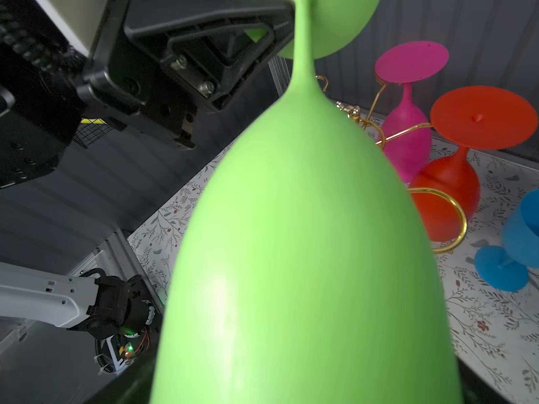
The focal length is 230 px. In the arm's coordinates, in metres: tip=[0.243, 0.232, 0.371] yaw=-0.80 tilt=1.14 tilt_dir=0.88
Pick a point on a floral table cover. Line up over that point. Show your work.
Floral table cover: at (507, 344)
Going straight down, the gripper lands at: (348, 367)
Gap right in the image ≈ 0.239 m
Gap up in the image ≈ 0.022 m
Image right, in the arm's axes = (cos(yaw), sin(yaw)) = (cos(-0.80), sin(-0.80)) = (0.697, -0.717)
Image up, in the arm's axes = (-sin(yaw), cos(yaw)) = (0.717, 0.697)
Move = gap right · image right + gap up · image up = 0.239 · (0.697, -0.717) + 0.022 · (0.717, 0.697) = (0.182, -0.156) m
New position = tip + move = (0.243, 0.232) + (0.182, -0.156) = (0.425, 0.076) m
Distance to move = √(0.182² + (-0.156)²) = 0.240 m
Lined up to begin with (within 0.02 m)? 0.240 ≥ 0.02, so no
